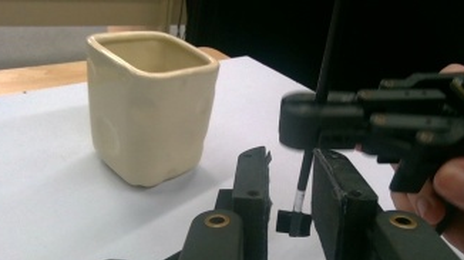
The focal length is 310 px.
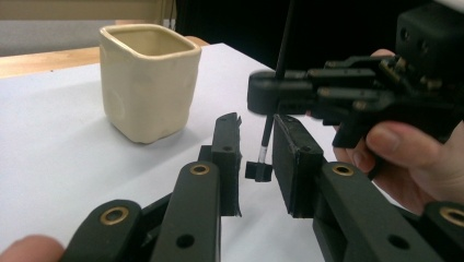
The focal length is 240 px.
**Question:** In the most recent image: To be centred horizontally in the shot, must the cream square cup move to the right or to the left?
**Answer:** right

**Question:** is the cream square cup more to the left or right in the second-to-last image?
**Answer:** left

